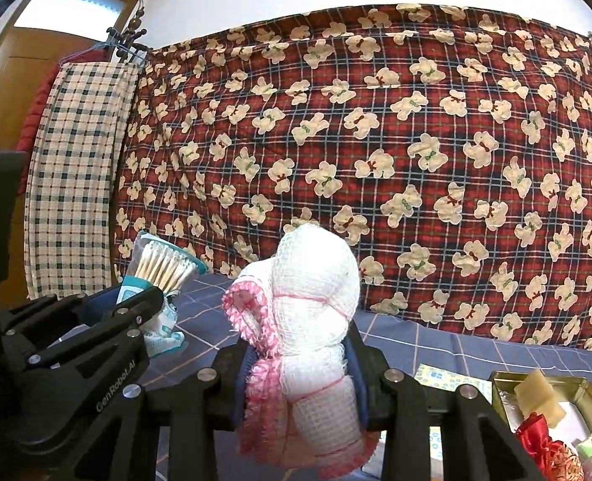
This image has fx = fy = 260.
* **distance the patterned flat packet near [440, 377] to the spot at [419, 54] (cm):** 58.4
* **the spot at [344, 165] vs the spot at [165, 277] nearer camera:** spot at [165, 277]
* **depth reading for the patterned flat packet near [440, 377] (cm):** 19.8
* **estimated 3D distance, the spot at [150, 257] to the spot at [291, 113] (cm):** 45.9
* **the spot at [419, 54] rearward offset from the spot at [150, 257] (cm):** 21.7
